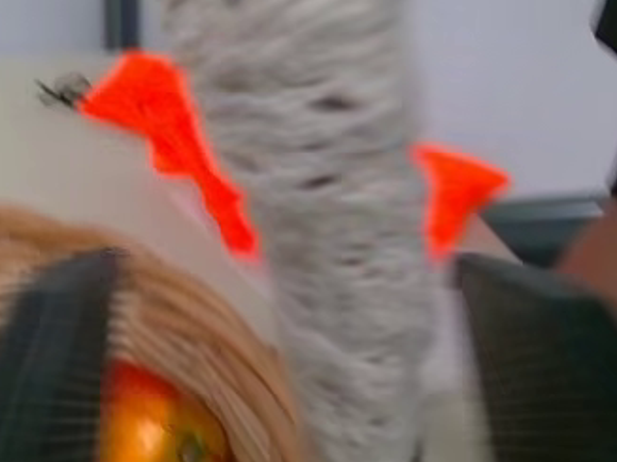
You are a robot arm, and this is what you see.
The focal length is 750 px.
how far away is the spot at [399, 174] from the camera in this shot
~7.2 cm
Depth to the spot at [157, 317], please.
~22.9 cm
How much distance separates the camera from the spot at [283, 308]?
~8.0 cm
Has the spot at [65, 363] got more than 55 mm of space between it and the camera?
yes
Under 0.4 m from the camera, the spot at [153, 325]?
yes
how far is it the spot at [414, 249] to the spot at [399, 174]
~0.9 cm
